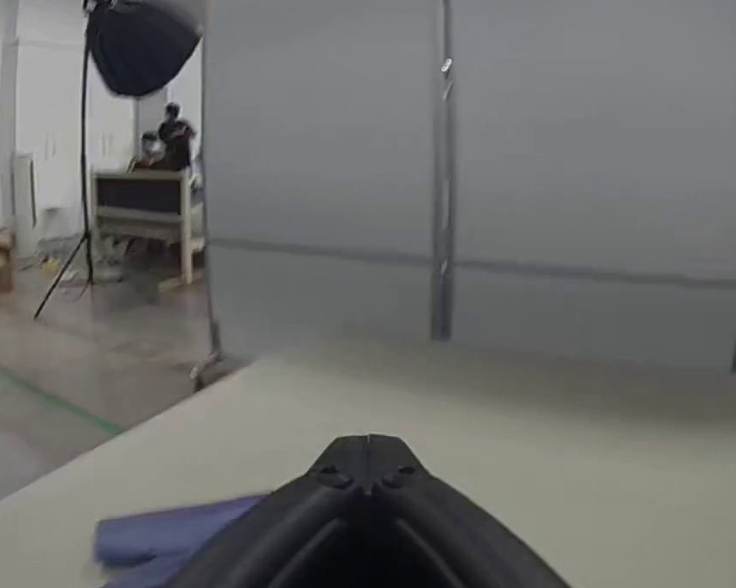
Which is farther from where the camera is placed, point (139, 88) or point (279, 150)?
point (139, 88)

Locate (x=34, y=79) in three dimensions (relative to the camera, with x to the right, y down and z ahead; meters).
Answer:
(-3.779, -2.294, 4.316)

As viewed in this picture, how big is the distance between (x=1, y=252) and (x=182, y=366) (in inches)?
90.00

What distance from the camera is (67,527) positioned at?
20.22 inches

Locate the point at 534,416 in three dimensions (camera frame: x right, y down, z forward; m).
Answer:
(0.296, 0.226, 0.839)

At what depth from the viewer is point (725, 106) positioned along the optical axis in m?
1.09

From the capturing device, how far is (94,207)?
12.327ft

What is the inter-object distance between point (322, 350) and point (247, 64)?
1143mm

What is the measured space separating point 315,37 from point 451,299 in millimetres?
995

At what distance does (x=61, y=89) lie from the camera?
469.1cm

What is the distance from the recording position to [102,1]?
2.42 m

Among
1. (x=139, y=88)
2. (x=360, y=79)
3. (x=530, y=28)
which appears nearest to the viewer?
(x=530, y=28)

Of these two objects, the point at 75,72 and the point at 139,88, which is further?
the point at 75,72

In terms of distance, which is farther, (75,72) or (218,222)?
(75,72)

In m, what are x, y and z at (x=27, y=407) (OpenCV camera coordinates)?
(-1.306, 0.477, 1.584)

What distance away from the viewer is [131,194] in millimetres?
3551

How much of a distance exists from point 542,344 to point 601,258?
326mm

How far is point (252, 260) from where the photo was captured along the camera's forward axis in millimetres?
1819

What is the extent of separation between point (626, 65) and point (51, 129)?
18.855ft

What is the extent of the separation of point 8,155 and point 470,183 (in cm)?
530.3

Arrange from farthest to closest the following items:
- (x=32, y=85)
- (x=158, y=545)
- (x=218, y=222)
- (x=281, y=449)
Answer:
(x=32, y=85), (x=218, y=222), (x=281, y=449), (x=158, y=545)

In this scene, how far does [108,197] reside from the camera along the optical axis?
366.4cm

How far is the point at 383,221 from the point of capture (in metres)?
1.58
